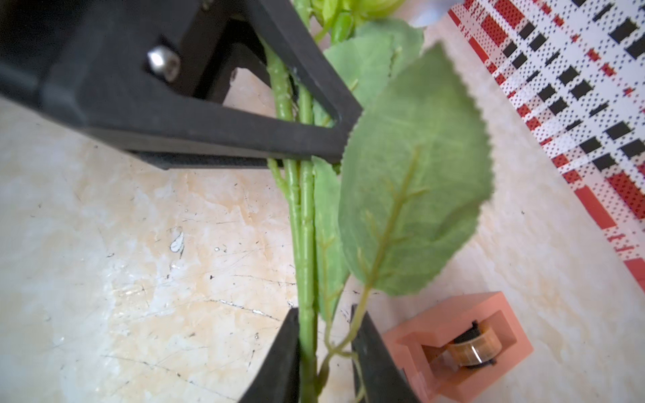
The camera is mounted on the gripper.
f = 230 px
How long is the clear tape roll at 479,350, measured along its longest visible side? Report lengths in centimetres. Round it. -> about 3 cm
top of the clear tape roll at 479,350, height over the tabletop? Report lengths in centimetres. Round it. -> about 7 cm
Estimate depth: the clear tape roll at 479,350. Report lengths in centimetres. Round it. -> about 16 cm
